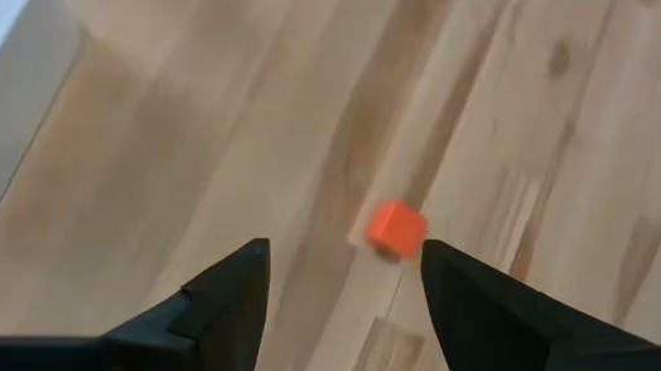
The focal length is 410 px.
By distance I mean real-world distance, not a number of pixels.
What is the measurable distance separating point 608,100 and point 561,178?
89 millimetres

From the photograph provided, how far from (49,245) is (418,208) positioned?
26.3cm

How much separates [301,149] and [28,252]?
0.20 m

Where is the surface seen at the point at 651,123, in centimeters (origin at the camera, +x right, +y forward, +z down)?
(29.1, 37.6, -5.6)

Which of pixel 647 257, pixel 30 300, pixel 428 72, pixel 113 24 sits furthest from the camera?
pixel 647 257

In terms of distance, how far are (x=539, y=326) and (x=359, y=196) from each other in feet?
0.81

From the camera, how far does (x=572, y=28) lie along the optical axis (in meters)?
0.37

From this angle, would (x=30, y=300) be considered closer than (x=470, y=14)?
Yes

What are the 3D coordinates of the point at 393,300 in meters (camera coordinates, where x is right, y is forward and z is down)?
(0.047, 0.308, 0.087)

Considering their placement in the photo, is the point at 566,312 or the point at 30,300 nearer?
the point at 566,312

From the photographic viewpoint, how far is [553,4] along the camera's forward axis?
36.8cm

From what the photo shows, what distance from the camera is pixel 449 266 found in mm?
91

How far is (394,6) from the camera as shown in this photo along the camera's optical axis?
0.34 m

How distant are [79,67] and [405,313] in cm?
29.7

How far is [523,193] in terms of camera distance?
34.2 centimetres

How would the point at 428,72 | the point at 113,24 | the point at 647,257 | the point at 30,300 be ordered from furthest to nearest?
1. the point at 647,257
2. the point at 428,72
3. the point at 113,24
4. the point at 30,300

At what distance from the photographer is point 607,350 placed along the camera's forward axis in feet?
0.18

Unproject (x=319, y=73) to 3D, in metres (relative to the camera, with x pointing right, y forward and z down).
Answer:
(-0.009, 0.315, -0.087)

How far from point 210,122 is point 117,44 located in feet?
0.28

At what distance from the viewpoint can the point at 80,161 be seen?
27.1 centimetres

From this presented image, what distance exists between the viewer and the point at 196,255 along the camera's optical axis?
281 mm

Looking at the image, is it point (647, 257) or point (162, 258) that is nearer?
point (162, 258)

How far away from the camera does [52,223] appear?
0.863 ft
